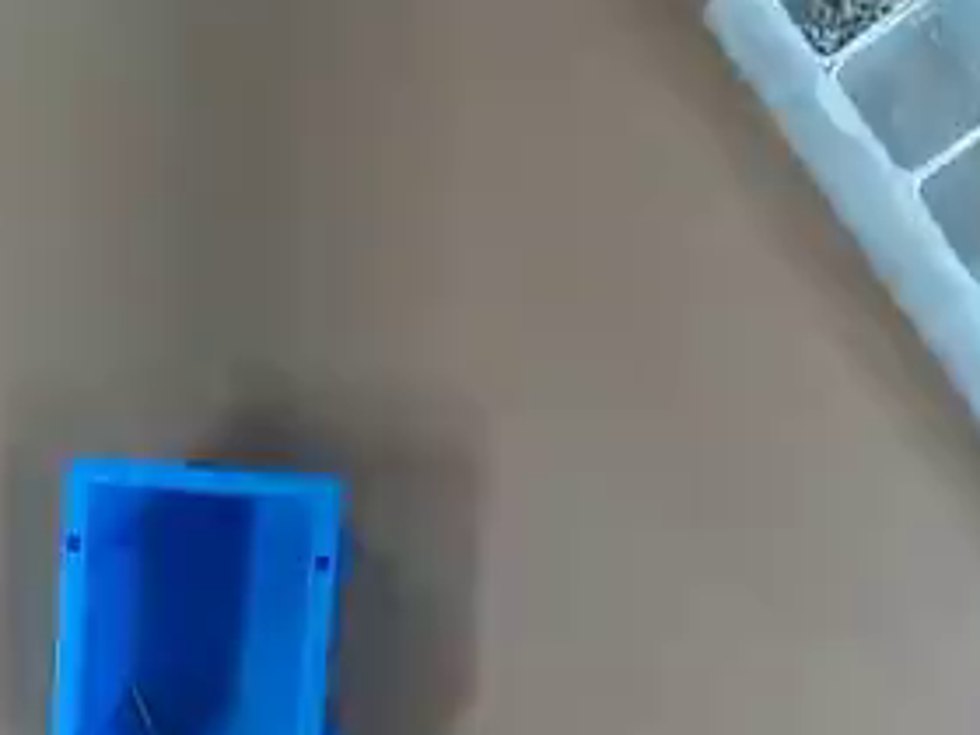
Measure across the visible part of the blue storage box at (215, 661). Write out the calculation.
Real size: about 11.1 cm
Edges: (57, 653), (326, 668)
Size in pixels = sqrt((326 - 57)^2 + (668 - 653)^2) = 269 px
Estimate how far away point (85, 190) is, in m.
0.622
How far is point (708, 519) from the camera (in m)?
0.635
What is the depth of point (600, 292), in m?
0.627
